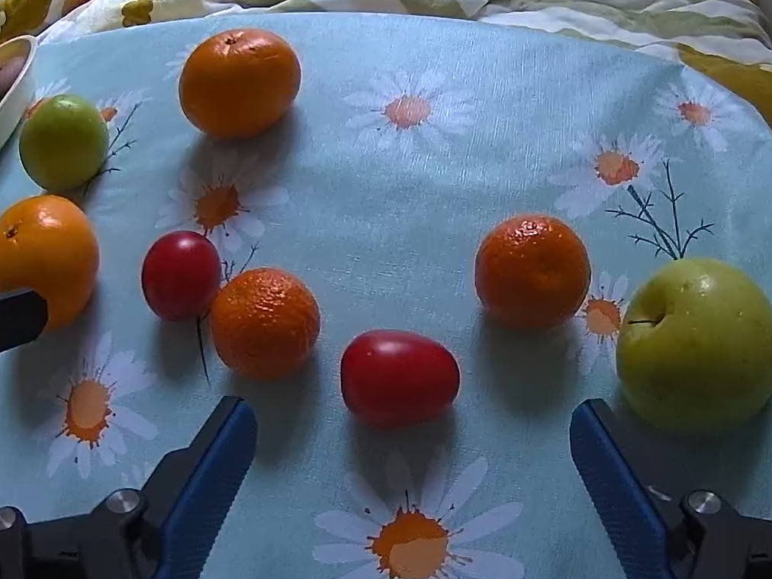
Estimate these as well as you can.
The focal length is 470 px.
Width across the red tomato at (398, 379), please.
Approximately 3.5 centimeters.
So how far away from us is the apple at (699, 345) in this picture?
The depth is 10.5 centimeters.
From the red tomato at (398, 379), how far is the apple at (699, 345)?
About 8.3 centimeters.
